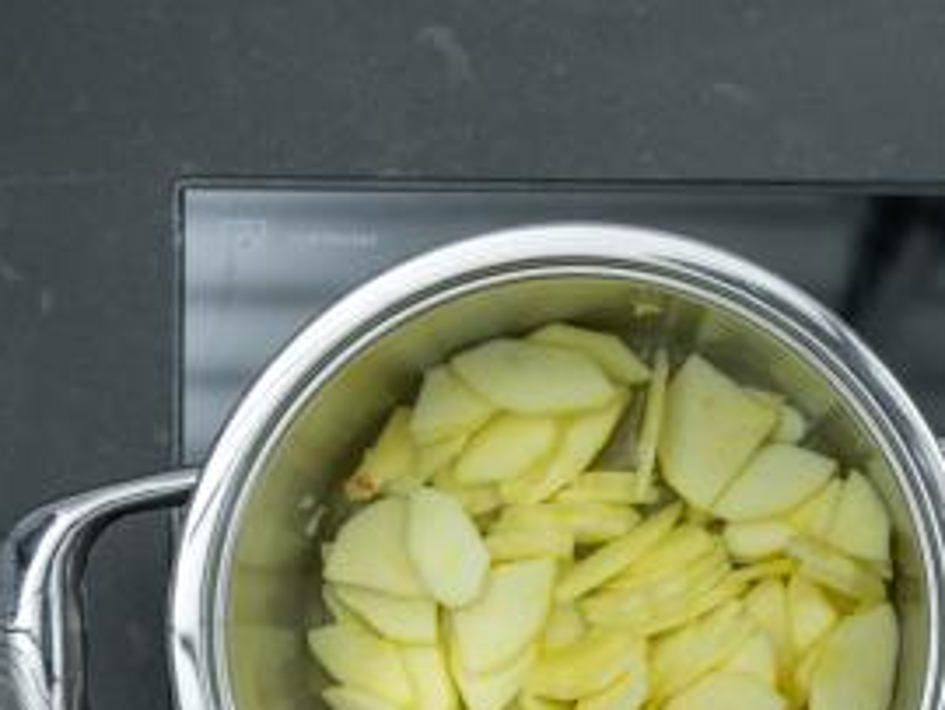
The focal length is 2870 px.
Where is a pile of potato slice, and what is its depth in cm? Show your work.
Position in the image: (596, 620)
Edge pixels: (309, 634), (890, 606)
Apparent size = sqrt((890 - 309)**2 + (634 - 606)**2) = 582 px
Real size ~ 19.0 cm
Distance = focal length * real size / apparent size = 2870 * 19.0 / 582 = 93.7 cm
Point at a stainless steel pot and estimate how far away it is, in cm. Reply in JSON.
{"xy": [281, 603], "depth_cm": 92.4}
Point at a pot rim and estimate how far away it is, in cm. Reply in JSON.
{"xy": [701, 288], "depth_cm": 87.9}
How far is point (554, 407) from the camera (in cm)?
93.9
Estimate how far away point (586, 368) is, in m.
0.938
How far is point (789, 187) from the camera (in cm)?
97.6
